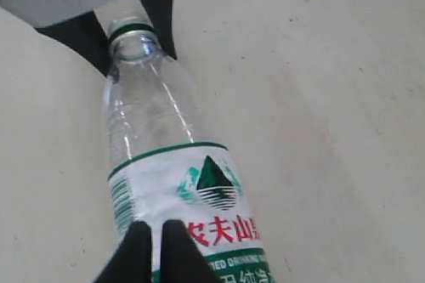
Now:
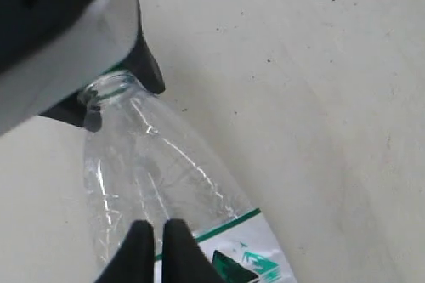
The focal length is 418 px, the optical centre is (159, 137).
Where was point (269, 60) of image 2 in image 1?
[242, 57]
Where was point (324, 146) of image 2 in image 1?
[280, 121]
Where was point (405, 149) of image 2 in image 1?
[337, 126]
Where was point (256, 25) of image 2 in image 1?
[234, 31]
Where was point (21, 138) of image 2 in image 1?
[24, 103]
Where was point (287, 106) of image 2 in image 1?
[254, 91]
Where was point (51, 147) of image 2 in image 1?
[52, 112]
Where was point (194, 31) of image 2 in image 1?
[186, 32]
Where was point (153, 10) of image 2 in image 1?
hidden
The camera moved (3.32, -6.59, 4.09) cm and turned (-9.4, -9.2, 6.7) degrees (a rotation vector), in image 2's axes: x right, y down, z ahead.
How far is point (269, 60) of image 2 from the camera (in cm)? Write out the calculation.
In image 1: (242, 57)
Lens distortion: small
Corrected for the turn = (242, 57) rotated by (9.4, 9.2, -6.7) degrees = (305, -37)
Shift in y = -37 − 60 = -97 px
Pixels from centre = -37 − 137 = -174 px
Depth = (focal length × move down − pixels from centre × move ahead) ÷ shift = (418 × (-6.59) − (-174) × 4.09) ÷ (-97) = (-2754.62 − (-711.66)) ÷ (-97) = -2042.96 ÷ (-97) = 21.1 cm
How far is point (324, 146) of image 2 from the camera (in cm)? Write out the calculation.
In image 1: (280, 121)
Lens distortion: small
Corrected for the turn = (280, 121) rotated by (9.4, 9.2, -6.7) degrees = (354, 28)
Shift in y = 28 − 146 = -118 px
Pixels from centre = 28 − 137 = -109 px
Depth = (focal length × move down − pixels from centre × move ahead) ÷ shift = (418 × (-6.59) − (-109) × 4.09) ÷ (-118) = (-2754.62 − (-445.81)) ÷ (-118) = -2308.81 ÷ (-118) = 19.6 cm
